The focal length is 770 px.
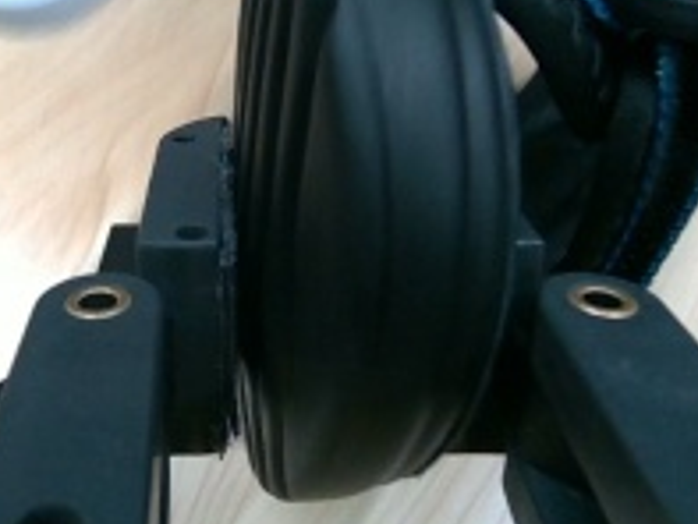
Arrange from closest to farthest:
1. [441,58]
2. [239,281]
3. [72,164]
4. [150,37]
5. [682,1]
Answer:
[441,58] < [239,281] < [682,1] < [72,164] < [150,37]

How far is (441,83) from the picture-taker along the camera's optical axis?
0.071 meters

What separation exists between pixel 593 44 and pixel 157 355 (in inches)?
4.39

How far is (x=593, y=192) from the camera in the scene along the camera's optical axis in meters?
0.165

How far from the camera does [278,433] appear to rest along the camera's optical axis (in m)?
0.089

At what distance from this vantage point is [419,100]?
70mm

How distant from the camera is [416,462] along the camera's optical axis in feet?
0.286

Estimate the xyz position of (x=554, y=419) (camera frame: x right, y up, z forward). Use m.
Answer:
(0.020, -0.015, 0.080)

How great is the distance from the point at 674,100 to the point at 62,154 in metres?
0.147

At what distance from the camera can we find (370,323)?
0.074 metres

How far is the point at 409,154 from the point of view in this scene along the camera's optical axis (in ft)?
0.230

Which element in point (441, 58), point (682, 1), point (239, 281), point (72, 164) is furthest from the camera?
point (72, 164)

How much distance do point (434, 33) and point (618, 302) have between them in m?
0.034

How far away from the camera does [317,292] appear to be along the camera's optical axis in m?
0.075

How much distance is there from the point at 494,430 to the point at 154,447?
4.3cm

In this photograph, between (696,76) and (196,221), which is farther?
(696,76)

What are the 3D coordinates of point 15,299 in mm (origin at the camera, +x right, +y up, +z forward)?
(-79, -9, 174)

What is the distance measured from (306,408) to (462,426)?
0.017 m

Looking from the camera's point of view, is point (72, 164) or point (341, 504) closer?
point (341, 504)

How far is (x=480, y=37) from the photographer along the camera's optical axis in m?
0.072

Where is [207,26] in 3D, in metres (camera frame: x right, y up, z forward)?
(-0.044, 0.074, 0.233)

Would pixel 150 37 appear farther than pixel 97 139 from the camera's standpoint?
Yes

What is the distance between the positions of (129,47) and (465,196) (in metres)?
0.181
